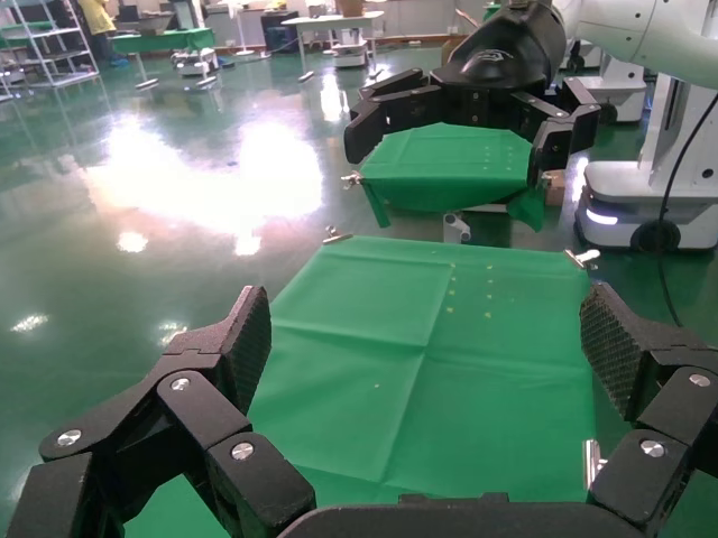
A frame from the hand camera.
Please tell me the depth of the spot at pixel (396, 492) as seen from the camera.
approx. 0.595 m
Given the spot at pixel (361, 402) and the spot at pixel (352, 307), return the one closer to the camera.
the spot at pixel (361, 402)
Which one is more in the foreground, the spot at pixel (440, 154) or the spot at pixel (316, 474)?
the spot at pixel (316, 474)
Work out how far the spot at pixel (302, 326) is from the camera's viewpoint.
approx. 0.864 m
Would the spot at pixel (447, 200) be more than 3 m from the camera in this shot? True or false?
false
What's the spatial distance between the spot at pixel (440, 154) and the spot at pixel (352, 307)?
approx. 0.881 m
